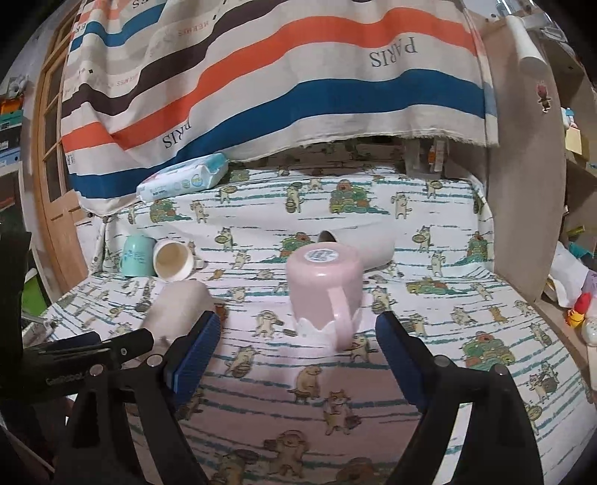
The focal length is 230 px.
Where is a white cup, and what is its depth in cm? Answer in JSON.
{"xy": [172, 256], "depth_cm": 41.0}
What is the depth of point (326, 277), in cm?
21.1
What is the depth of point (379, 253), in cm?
35.4
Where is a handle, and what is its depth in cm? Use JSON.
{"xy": [343, 319], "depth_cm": 18.8}
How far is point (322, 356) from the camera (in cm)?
22.1
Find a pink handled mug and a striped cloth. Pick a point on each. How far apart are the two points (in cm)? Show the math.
Pink handled mug: at (324, 273), depth ≈ 21.3 cm
Striped cloth: at (166, 83), depth ≈ 36.0 cm
Gap across the image ≈ 53.3 cm
Depth gap = 36.0 − 21.3 = 14.7 cm
Straight-line distance = √(gap across the image² + depth gap²) = √(53.3² + 14.7²) = 55.3 cm
